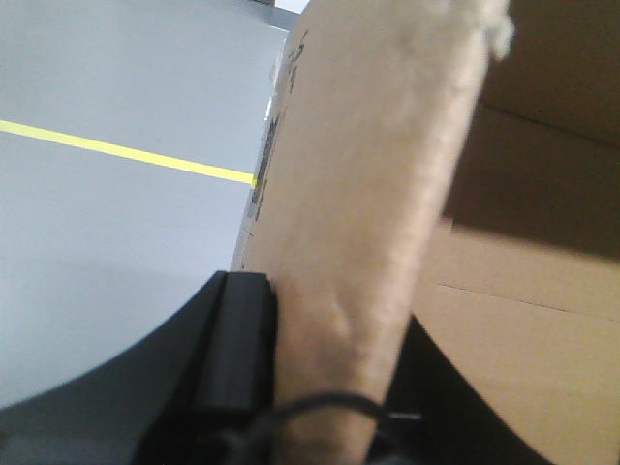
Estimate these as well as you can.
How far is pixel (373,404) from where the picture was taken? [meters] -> 0.068 meters
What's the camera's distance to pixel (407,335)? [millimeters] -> 91 millimeters
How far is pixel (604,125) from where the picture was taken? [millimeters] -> 334 millimeters
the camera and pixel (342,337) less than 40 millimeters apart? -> nope
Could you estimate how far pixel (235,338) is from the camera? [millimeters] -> 86 millimeters
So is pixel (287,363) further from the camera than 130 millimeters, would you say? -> nope
